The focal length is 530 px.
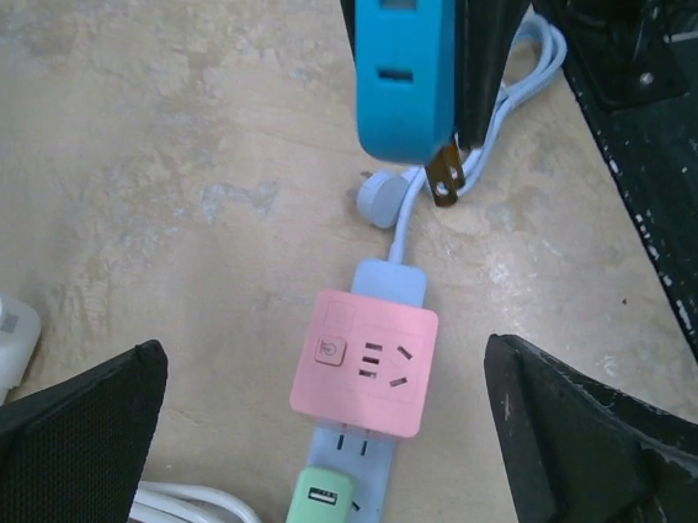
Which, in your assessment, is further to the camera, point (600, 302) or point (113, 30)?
point (113, 30)

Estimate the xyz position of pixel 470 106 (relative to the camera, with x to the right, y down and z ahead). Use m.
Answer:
(0.027, -0.034, 0.114)

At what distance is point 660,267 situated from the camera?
0.342 meters

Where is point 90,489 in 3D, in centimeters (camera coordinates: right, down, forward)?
(-5.0, 4.4, 10.2)

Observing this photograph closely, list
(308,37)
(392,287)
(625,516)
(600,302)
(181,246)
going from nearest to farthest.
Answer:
1. (625,516)
2. (392,287)
3. (600,302)
4. (181,246)
5. (308,37)

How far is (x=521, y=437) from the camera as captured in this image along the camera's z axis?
0.118m

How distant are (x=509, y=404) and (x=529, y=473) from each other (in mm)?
17

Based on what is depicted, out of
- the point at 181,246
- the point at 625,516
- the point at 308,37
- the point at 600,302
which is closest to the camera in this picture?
the point at 625,516

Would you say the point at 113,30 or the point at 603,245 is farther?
the point at 113,30

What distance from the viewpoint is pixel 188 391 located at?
323 mm

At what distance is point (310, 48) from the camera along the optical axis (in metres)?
0.430

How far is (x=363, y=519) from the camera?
266mm

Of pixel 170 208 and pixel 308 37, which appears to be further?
pixel 308 37

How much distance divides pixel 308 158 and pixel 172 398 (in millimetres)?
188

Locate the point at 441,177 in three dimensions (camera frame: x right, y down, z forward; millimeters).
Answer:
(62, -56, 352)

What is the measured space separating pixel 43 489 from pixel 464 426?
0.849ft

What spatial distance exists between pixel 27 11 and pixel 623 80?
49.7 centimetres

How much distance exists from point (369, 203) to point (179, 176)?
14.6 cm

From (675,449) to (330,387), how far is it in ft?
0.576

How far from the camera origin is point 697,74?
397mm

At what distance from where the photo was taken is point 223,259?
1.174 ft

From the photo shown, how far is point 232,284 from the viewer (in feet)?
1.148

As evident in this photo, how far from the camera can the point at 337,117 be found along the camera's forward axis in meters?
0.402
